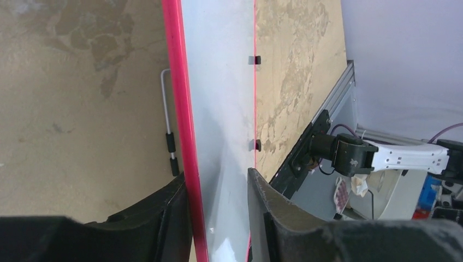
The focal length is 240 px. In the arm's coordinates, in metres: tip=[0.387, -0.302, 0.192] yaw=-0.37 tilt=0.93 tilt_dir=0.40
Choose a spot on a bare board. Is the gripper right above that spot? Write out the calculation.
Bare board: at (301, 46)
Spot straight below the gripper: (121, 127)
Offset right in the picture ≈ 0.383 m
Offset up in the picture ≈ 0.119 m
Picture right, in the arm's axes = (cos(yaw), sin(yaw)) = (cos(-0.37), sin(-0.37)) = (0.932, -0.362)
Picture up, in the arm's axes = (-sin(yaw), cos(yaw)) = (0.362, 0.932)
Move = offset right × picture right + offset up × picture up = 0.383 × (0.932, -0.362) + 0.119 × (0.362, 0.932) = (0.400, -0.028) m
Goal = tip + move = (0.387, -0.302) + (0.400, -0.028) = (0.787, -0.330) m
Distance to move = √(0.400² + (-0.028)²) = 0.401 m
Lined up (within 0.02 m)? 0.401 ≥ 0.02, so no
